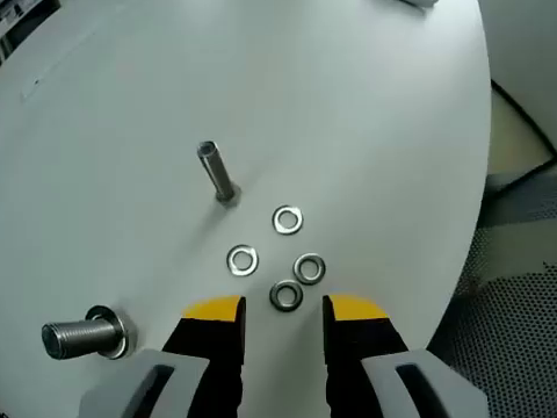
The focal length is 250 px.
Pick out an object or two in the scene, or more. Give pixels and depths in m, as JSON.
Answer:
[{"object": "upright threaded stud", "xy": [217, 170], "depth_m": 0.118}, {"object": "white round table", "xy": [357, 79], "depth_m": 0.201}]

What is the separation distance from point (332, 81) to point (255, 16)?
15.0 centimetres

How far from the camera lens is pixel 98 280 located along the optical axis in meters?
0.140

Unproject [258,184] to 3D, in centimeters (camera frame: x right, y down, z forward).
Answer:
(-1.4, -1.7, 16.6)

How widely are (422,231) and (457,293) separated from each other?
0.062 meters

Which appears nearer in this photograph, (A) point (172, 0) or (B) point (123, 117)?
(B) point (123, 117)

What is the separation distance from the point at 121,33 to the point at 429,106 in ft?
1.373

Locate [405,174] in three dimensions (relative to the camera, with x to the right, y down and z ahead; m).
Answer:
(0.098, -0.025, 0.170)

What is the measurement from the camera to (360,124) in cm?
18.4

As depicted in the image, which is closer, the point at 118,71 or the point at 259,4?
the point at 118,71

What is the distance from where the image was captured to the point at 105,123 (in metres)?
0.181

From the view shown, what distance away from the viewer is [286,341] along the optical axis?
0.444ft

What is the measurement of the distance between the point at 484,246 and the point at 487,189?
5.7cm

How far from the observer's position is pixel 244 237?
0.155 meters

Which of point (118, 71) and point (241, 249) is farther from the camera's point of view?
point (118, 71)

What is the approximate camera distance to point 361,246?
15.4cm

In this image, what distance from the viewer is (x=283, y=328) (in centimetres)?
13.8

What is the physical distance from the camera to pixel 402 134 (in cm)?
18.2
